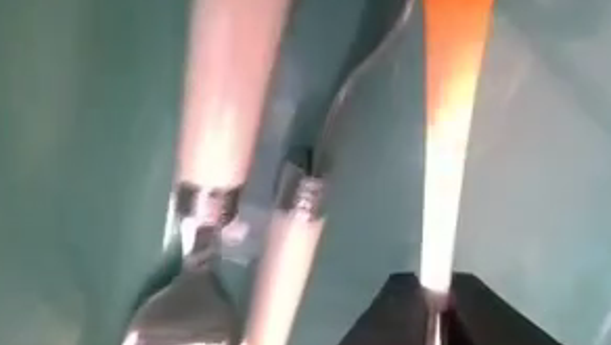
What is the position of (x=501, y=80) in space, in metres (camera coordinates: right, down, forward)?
(0.037, -0.017, 0.125)

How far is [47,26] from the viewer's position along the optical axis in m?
0.126

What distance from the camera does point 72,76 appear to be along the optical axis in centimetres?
13.1

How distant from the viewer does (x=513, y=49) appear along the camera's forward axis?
0.400ft

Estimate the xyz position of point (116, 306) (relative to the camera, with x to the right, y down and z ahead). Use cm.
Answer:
(-4.3, 3.1, 15.9)

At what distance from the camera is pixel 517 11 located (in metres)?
0.118

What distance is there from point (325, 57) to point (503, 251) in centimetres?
6.0

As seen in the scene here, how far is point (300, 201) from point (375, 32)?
37mm

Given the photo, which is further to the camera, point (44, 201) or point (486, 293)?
point (44, 201)

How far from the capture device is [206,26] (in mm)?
121

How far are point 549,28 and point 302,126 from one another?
4.9 cm

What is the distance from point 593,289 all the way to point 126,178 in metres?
0.107

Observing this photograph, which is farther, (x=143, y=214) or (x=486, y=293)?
(x=143, y=214)

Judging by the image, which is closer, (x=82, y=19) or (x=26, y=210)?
(x=82, y=19)

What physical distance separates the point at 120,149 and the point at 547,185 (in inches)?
3.42

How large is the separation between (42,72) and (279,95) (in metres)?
0.044

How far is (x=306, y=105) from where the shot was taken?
12.8 cm

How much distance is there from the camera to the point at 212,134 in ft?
0.427

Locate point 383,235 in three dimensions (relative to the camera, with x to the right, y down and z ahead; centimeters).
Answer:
(1.7, 1.3, 14.2)

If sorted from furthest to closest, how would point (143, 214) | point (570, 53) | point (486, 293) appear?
point (143, 214)
point (570, 53)
point (486, 293)

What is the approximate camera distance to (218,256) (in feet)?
0.477

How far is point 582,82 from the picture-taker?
0.409 ft

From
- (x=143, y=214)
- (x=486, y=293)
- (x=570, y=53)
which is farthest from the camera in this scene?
(x=143, y=214)
